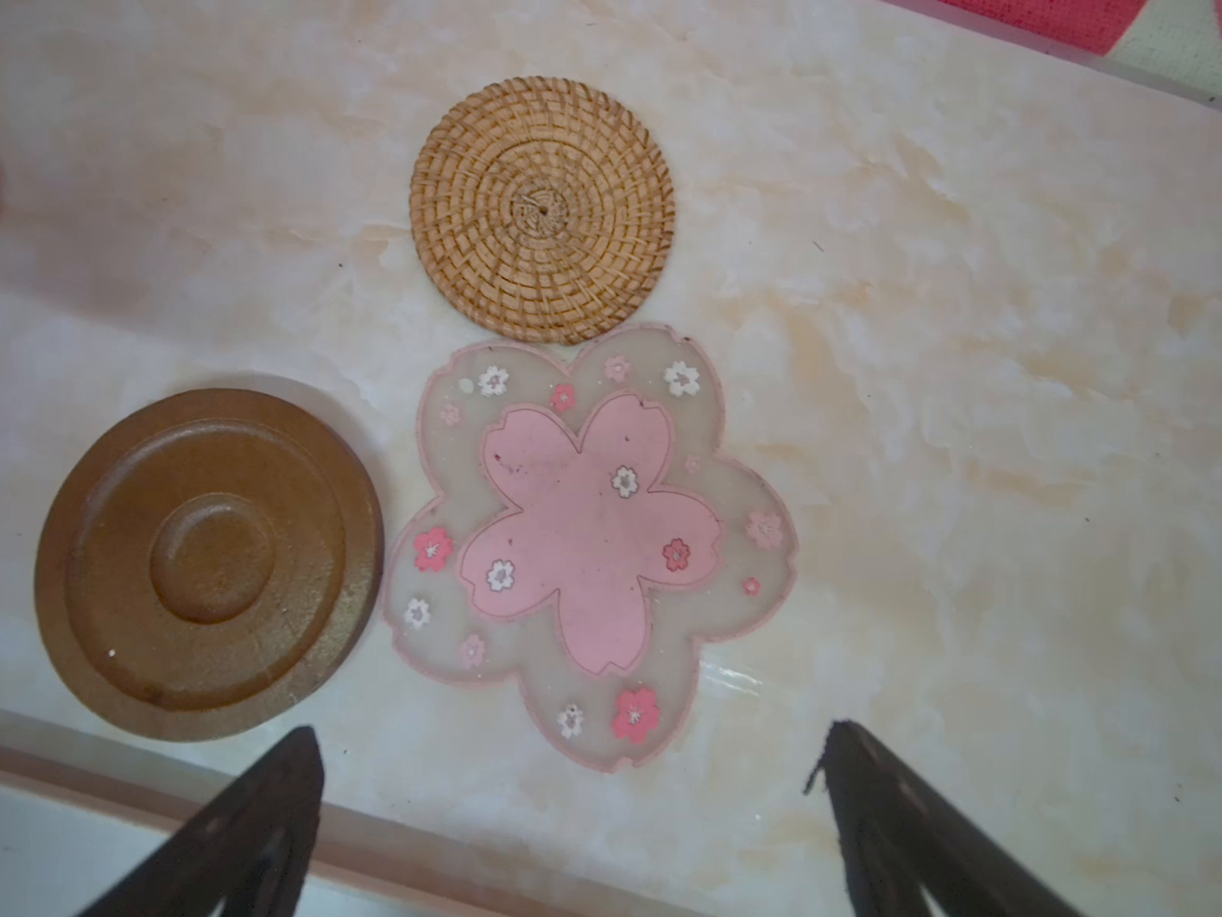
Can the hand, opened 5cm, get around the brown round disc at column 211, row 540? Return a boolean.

False

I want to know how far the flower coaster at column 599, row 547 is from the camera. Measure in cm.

About 20.0cm from the camera.

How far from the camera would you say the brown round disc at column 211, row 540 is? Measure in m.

Estimated at 0.186m.

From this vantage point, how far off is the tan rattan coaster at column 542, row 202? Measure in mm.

It's about 219mm away.

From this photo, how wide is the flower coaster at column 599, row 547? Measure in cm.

Approximately 14.7cm.

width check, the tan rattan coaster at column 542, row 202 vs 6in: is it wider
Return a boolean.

False

